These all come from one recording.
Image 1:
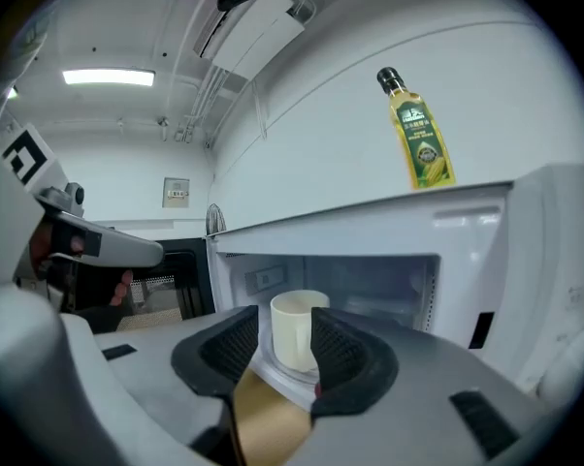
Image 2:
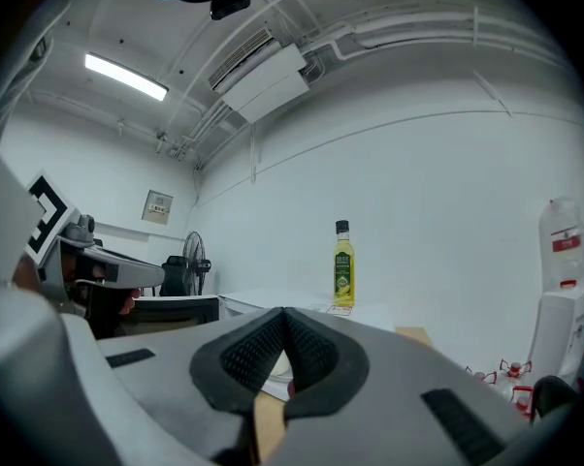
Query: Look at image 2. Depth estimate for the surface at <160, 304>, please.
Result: 24.1 cm
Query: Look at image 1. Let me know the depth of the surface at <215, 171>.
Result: 247.9 cm
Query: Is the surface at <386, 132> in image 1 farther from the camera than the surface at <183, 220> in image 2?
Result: No
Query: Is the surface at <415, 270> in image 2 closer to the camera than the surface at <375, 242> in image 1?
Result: No
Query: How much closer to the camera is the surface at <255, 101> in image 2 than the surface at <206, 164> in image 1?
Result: 119.4 cm
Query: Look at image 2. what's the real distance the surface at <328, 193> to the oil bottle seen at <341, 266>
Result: 84.1 cm
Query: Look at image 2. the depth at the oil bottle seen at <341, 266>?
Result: 32.5 cm
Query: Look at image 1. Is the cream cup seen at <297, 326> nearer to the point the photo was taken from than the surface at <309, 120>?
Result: Yes
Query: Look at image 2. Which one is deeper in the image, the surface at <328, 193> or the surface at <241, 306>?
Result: The surface at <328, 193>
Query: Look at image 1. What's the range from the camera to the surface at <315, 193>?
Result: 95.1 cm
